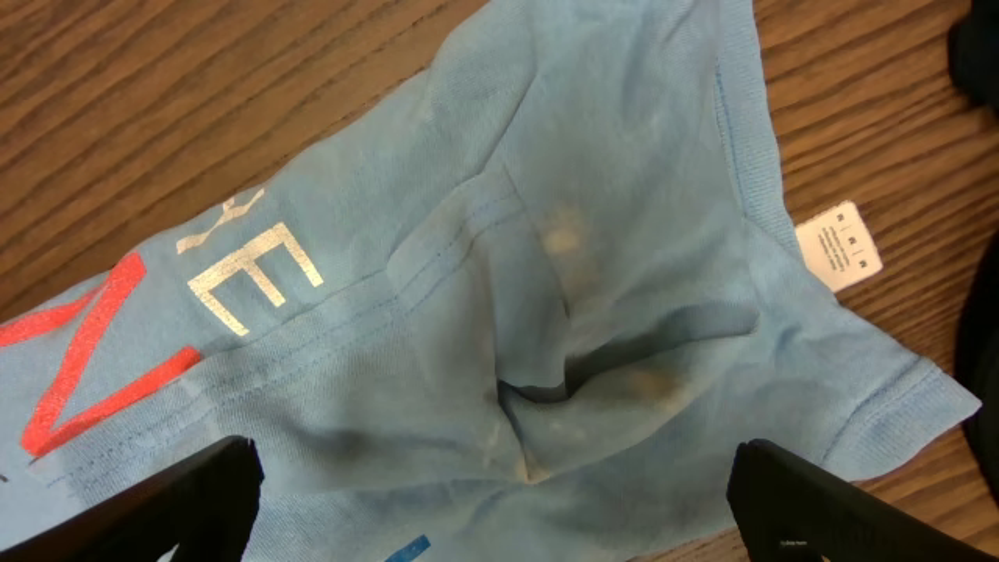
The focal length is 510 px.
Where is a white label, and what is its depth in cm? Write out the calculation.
Pixel: (834, 236)
Edges: (820, 213), (855, 283)
Size in the image = √((855 − 820)² + (283 − 213)²) = 78 px
Actual size ≈ 2.7 cm
Distance from the camera = focal length × actual size ÷ size in the image = 510 × 2.7 ÷ 78 = 17.7 cm
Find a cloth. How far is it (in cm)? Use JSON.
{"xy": [501, 314], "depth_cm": 15.6}
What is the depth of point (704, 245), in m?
0.156
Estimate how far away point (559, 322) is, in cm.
16.0
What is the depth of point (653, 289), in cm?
16.0
